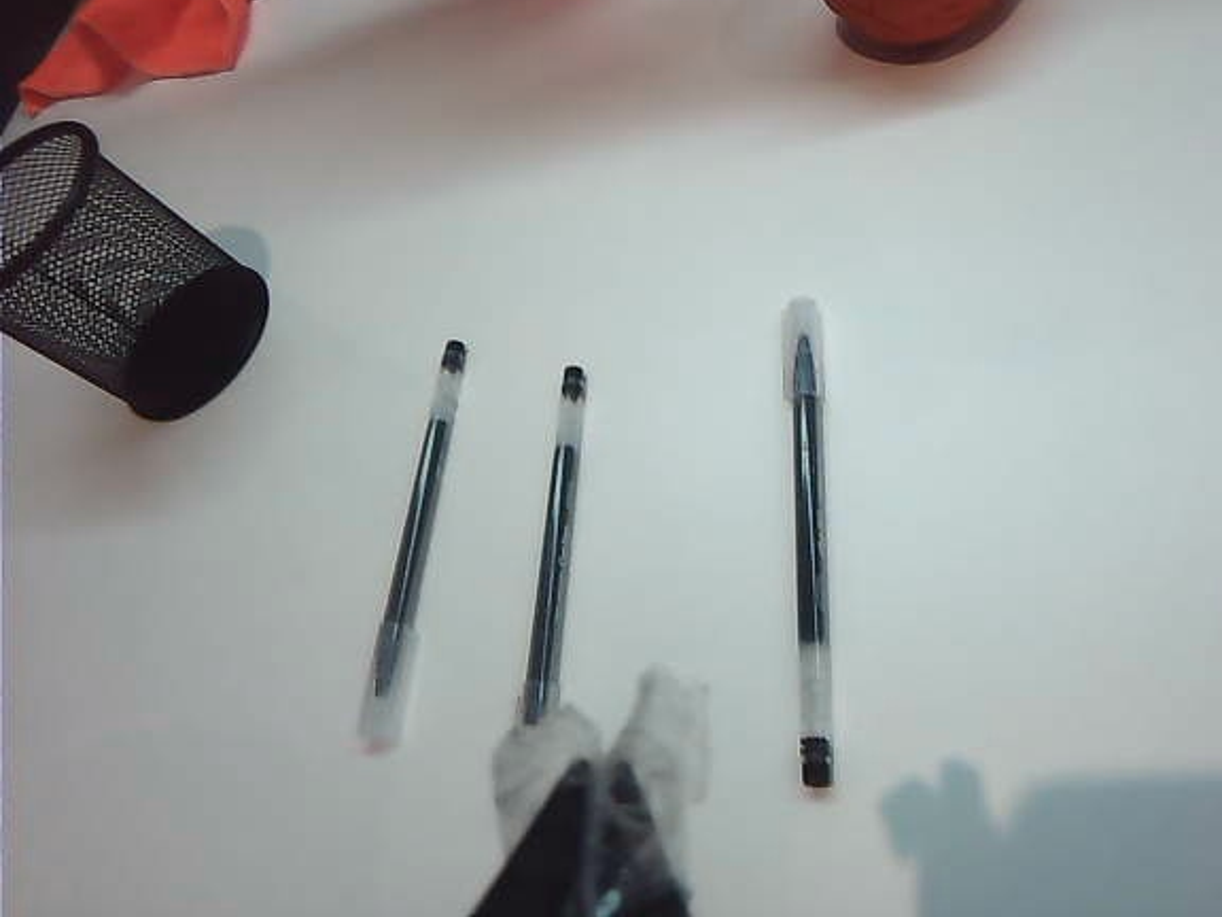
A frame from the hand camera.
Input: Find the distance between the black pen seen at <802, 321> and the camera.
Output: around 12.6 inches
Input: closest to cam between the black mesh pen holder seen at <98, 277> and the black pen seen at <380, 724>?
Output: the black pen
